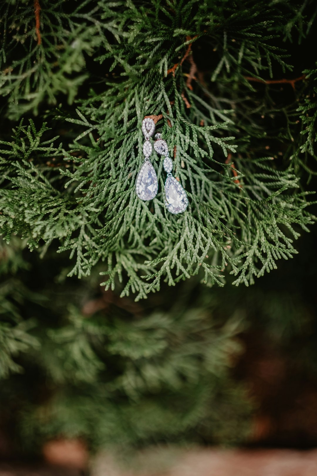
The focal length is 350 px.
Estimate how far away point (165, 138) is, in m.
0.161
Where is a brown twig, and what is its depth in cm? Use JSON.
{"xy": [276, 81], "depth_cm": 19.0}
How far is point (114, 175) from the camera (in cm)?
15.9
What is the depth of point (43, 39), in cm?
16.3
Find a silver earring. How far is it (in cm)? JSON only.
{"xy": [171, 183], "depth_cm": 15.8}
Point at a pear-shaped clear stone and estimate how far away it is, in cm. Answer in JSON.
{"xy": [147, 182], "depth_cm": 15.5}
